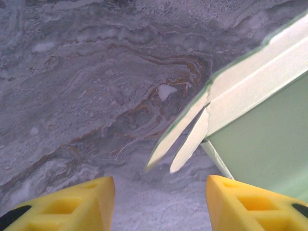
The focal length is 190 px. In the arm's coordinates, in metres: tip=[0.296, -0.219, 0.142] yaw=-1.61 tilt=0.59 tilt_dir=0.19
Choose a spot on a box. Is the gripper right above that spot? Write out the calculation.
Box: at (262, 125)
Going straight down, the gripper lands at: (175, 160)
Offset right in the picture ≈ 0.096 m
Offset up in the picture ≈ 0.038 m
Picture right, in the arm's axes = (cos(yaw), sin(yaw)) = (cos(-1.61), sin(-1.61)) = (-0.039, -0.999)
Picture up, in the arm's axes = (-sin(yaw), cos(yaw)) = (0.999, -0.039)
Move = offset right × picture right + offset up × picture up = 0.096 × (-0.039, -0.999) + 0.038 × (0.999, -0.039) = (0.034, -0.097) m
New position = tip + move = (0.296, -0.219) + (0.034, -0.097) = (0.330, -0.316) m
Distance to move = √(0.034² + (-0.097)²) = 0.103 m
Lined up (within 0.02 m)? 0.103 ≥ 0.02, so no
